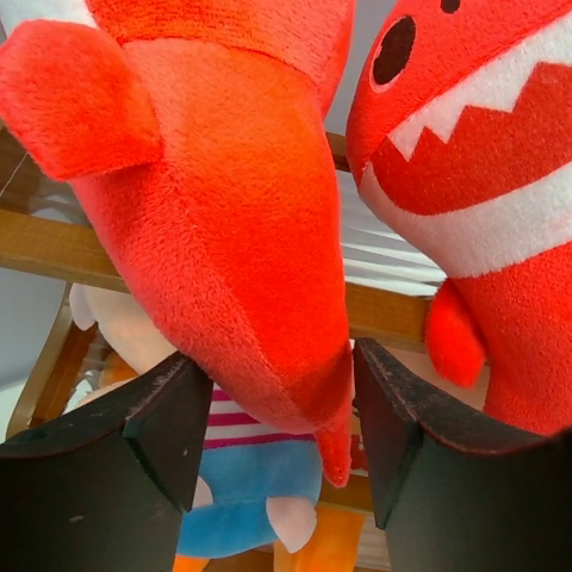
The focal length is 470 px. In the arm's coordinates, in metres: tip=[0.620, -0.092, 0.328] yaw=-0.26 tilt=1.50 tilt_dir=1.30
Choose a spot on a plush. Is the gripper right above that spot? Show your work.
Plush: pixel (514, 131)
Where the gripper would land: (282, 343)
Error right in the image ≈ 0.052 m
Error up in the image ≈ 0.033 m
Image right, in the arm's axes = (cos(yaw), sin(yaw)) = (cos(-0.26), sin(-0.26)) = (0.966, -0.257)
Image up, in the arm's axes = (-sin(yaw), cos(yaw)) = (0.257, 0.966)
Move = error right · image right + error up · image up = 0.052 · (0.966, -0.257) + 0.033 · (0.257, 0.966) = (0.059, 0.019) m
New position = tip + move = (0.620, -0.092) + (0.059, 0.019) = (0.679, -0.073) m
Length of the move = √(0.059² + 0.019²) = 0.062 m
Lined up (within 0.02 m)? 0.062 ≥ 0.02, so no
